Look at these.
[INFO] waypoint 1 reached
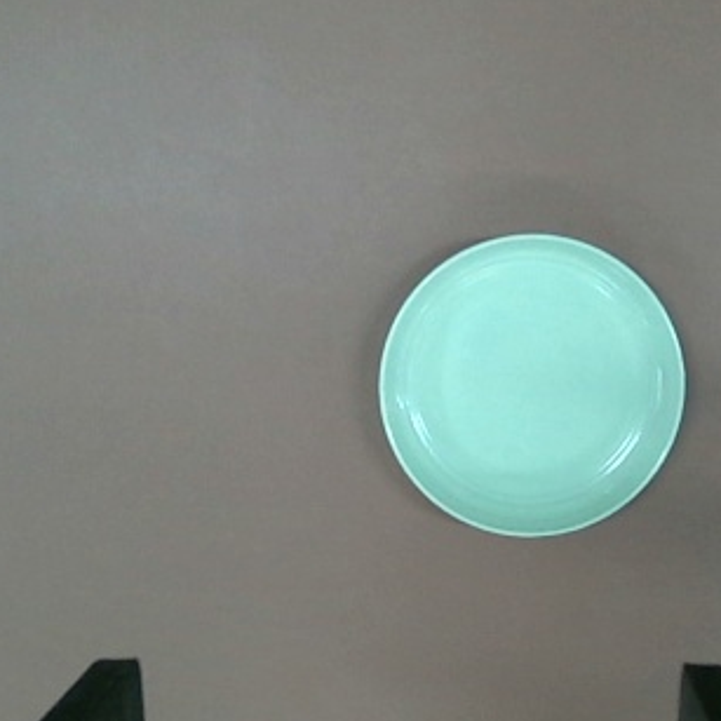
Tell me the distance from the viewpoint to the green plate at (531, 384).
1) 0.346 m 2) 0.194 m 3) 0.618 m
3
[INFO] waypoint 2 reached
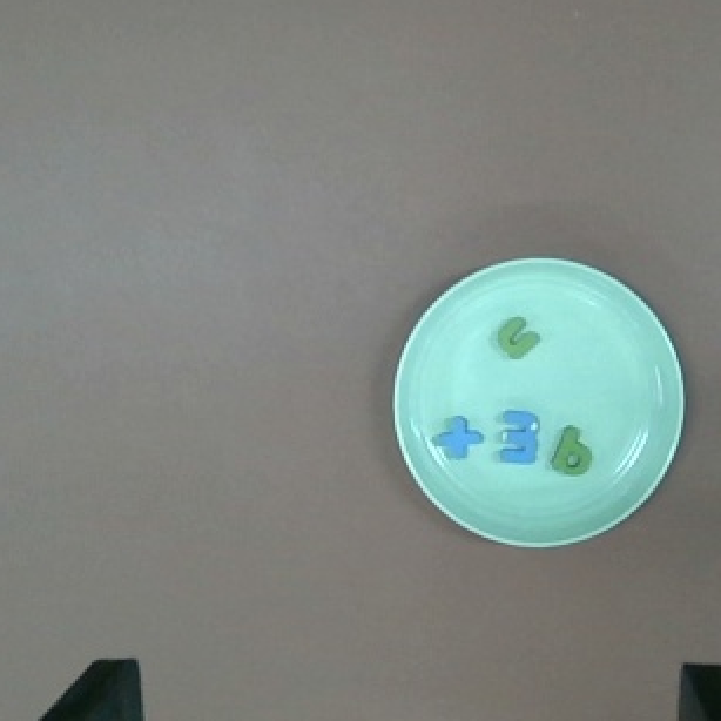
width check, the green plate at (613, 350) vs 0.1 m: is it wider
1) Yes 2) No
1
